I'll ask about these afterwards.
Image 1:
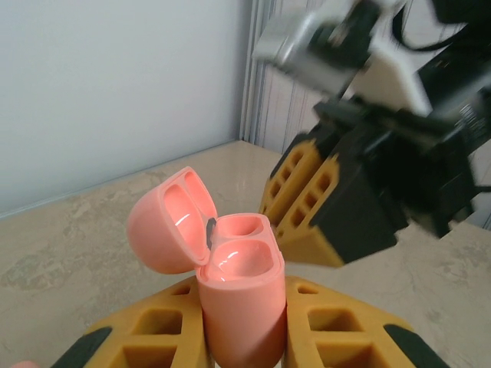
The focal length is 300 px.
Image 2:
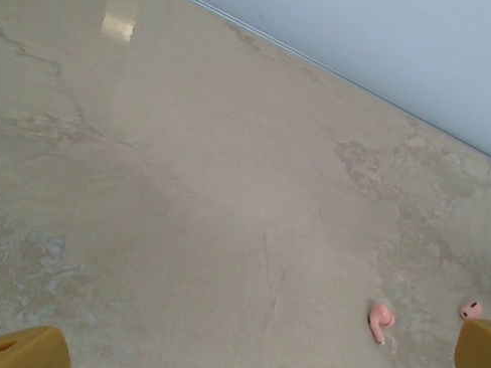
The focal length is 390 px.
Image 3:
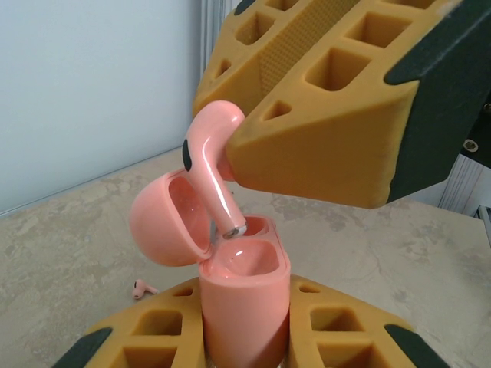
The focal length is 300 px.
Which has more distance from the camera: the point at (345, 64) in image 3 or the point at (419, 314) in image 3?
the point at (419, 314) in image 3

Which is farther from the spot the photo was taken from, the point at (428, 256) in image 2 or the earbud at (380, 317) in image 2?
the point at (428, 256) in image 2

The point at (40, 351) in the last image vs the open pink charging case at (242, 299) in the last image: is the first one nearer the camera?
no

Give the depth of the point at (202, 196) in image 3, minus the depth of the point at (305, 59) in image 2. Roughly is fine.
-466 millimeters

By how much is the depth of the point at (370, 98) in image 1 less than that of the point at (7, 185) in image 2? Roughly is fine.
95 millimeters

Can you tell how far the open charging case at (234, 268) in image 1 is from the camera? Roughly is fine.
72 millimeters

